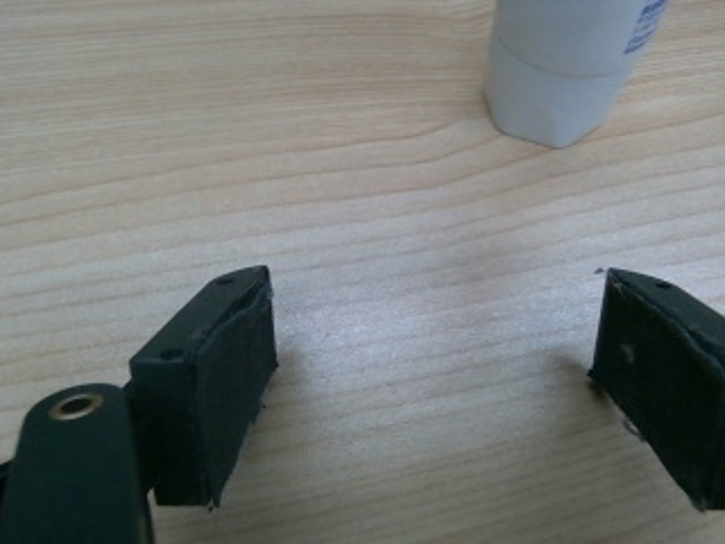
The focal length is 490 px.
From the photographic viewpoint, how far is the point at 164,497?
0.226ft

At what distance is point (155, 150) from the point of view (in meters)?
0.140

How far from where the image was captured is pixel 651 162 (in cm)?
13.2

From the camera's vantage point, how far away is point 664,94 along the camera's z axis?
0.477ft

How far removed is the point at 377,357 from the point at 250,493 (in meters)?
0.037

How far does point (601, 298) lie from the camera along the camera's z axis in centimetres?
11.3

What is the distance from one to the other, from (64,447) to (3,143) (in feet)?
0.400

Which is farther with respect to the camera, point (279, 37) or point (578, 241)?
point (279, 37)

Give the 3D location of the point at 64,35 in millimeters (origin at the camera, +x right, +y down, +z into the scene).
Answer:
(-97, -78, 166)

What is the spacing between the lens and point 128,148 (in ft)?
0.460

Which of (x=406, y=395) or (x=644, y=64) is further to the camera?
(x=644, y=64)

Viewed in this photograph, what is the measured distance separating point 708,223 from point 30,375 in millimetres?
165

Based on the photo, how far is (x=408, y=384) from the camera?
0.105 meters

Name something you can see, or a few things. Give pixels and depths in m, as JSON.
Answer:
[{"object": "white tube", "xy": [567, 69], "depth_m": 0.112}]

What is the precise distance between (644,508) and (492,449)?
30mm

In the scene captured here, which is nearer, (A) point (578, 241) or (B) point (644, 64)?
(A) point (578, 241)

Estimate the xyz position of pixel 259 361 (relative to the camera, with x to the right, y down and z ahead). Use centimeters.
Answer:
(-1.8, 1.5, 8.6)

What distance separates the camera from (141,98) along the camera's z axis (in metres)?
0.150
